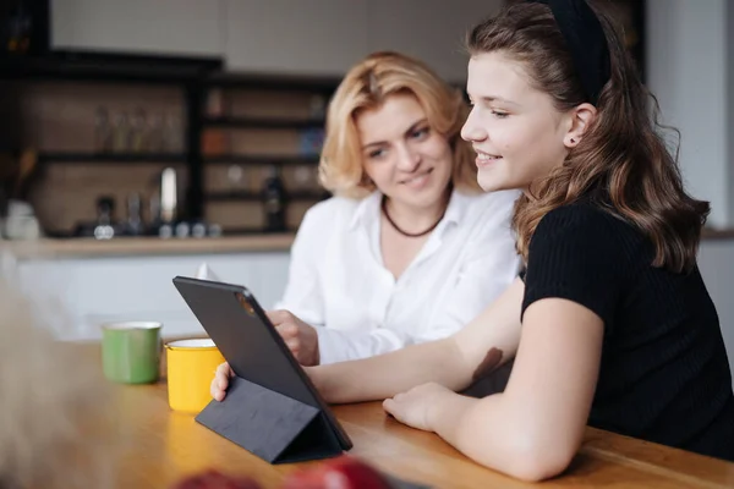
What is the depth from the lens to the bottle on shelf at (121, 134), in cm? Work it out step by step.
Edge pixels: (122, 111), (119, 152)
Real size across the view ≈ 23.9 cm
Apparent size = √((122 − 119)² + (152 − 111)²) = 41 px
Focal length ≈ 880 px
Depth = focal length × real size ÷ apparent size = 880 × 23.9 ÷ 41 = 513.0 cm
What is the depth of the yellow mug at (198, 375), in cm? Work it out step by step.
Edge pixels: (195, 338), (195, 414)
Real size across the view ≈ 10.2 cm
Apparent size = 414 − 338 = 76 px
Depth = focal length × real size ÷ apparent size = 880 × 10.2 ÷ 76 = 118.1 cm
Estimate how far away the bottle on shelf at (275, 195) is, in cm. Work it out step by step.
Edge pixels: (274, 166), (274, 231)
Real size across the view ≈ 37.8 cm
Apparent size = 231 − 166 = 65 px
Depth = focal length × real size ÷ apparent size = 880 × 37.8 ÷ 65 = 511.8 cm
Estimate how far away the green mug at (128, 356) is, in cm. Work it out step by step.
Edge pixels: (131, 321), (131, 383)
Real size across the view ≈ 9.7 cm
Apparent size = 383 − 321 = 62 px
Depth = focal length × real size ÷ apparent size = 880 × 9.7 ÷ 62 = 137.7 cm
